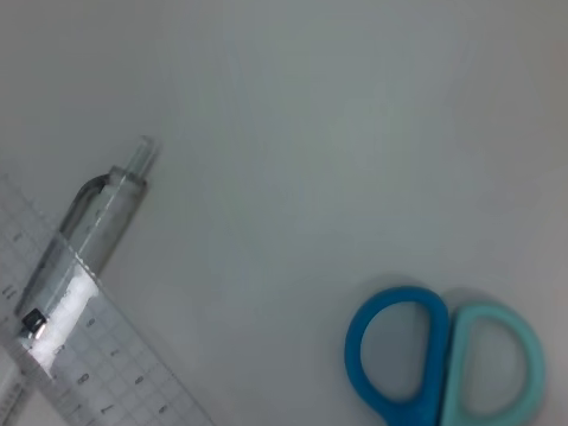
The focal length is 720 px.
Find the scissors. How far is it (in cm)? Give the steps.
Pixel: (435, 413)
Edges: (346, 372), (544, 372)
Size in the image = 544 - 346 = 198 px
Physical size ~ 5.2 cm
Depth = focal length * physical size / size in the image = 720 * 5.2 / 198 = 18.9 cm
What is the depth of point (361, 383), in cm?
19.0
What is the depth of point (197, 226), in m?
0.203
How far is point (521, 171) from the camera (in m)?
0.203
